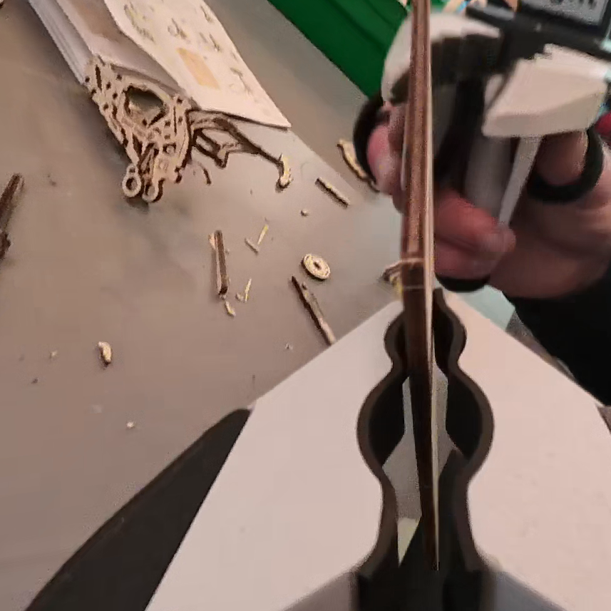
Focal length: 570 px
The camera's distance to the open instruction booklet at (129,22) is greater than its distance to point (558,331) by seventy-six millimetres.
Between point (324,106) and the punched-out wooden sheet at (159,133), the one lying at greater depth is point (324,106).
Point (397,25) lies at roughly six hundred thirty-six millimetres from the camera.
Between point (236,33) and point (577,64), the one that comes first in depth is point (577,64).
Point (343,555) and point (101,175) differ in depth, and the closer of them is point (343,555).
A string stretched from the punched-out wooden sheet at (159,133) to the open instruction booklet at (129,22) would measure one hundred one millimetres.
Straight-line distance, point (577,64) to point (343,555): one hundred eighty-three millimetres.
